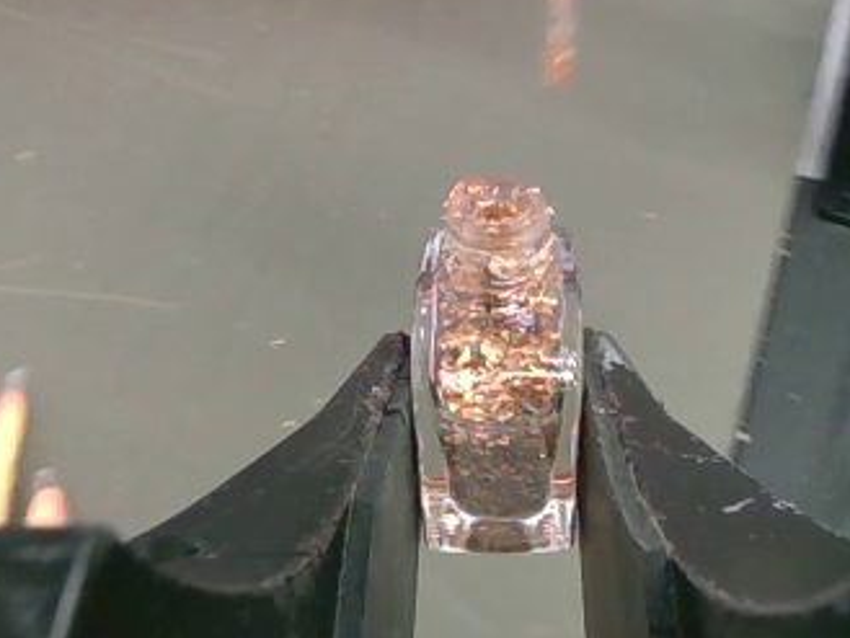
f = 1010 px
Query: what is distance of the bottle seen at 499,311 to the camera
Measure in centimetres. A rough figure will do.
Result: 12cm
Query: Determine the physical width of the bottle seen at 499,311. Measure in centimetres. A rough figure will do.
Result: 2cm
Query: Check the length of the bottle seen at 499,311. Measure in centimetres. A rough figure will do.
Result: 5cm
